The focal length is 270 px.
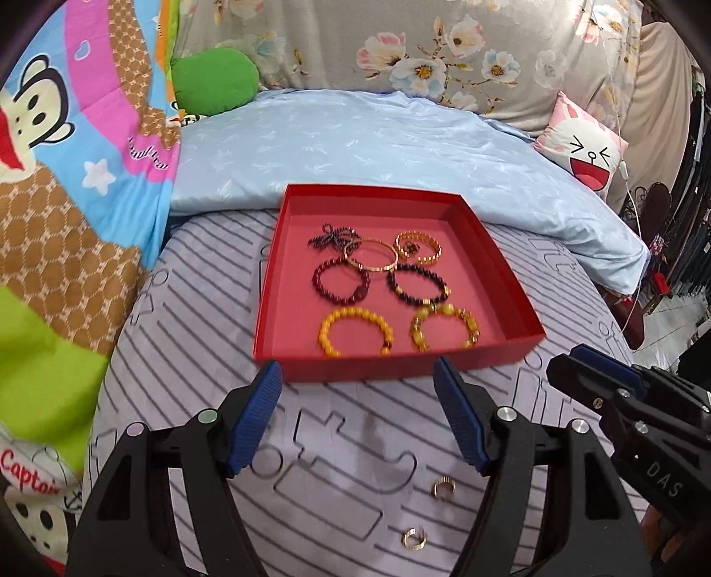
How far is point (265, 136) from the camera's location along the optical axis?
47.5cm

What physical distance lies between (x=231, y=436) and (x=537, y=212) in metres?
0.523

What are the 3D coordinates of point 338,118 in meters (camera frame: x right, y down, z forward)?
(-0.043, -0.443, 0.611)

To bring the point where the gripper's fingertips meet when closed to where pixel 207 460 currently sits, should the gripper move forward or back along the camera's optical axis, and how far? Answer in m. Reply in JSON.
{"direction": "back", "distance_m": 0.077}

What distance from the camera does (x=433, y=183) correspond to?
397 millimetres

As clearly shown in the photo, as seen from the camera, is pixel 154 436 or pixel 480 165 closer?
pixel 154 436

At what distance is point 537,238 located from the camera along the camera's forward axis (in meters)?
0.394

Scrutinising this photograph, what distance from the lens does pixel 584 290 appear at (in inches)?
12.59

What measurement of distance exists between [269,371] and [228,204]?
0.997 feet

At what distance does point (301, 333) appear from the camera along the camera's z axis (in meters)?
0.236

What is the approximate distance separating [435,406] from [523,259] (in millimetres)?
269

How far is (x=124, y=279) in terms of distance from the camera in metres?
0.235

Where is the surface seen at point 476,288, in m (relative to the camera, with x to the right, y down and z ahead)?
(0.138, 0.000, 0.293)

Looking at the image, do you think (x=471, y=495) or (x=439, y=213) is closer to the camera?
(x=471, y=495)

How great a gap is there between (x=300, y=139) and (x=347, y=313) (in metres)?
0.395

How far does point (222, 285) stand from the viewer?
264 millimetres

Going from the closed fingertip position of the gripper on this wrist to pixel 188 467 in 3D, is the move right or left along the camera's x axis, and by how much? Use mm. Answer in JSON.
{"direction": "left", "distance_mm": 43}

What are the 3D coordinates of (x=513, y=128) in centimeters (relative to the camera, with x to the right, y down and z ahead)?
(64.8, -65.7, 84.5)

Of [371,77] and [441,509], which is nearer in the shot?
[441,509]

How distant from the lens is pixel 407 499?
150mm

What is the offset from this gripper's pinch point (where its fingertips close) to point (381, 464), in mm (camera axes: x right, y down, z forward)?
(19, 93, 37)

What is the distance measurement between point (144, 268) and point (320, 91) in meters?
0.880

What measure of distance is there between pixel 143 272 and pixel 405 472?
359 mm

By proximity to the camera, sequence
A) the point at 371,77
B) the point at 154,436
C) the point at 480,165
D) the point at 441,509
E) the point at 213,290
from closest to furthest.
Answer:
the point at 154,436 < the point at 441,509 < the point at 213,290 < the point at 480,165 < the point at 371,77

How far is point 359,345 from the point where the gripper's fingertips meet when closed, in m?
0.103

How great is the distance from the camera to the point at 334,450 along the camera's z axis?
0.172 metres

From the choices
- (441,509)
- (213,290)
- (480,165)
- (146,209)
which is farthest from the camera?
(480,165)
